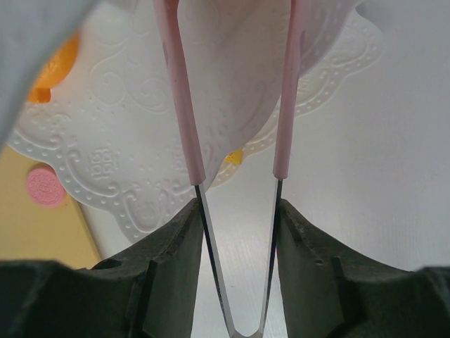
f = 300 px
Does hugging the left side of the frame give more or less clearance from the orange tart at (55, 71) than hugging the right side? less
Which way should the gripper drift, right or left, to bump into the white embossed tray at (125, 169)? left
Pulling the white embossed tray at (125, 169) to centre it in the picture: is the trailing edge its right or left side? left
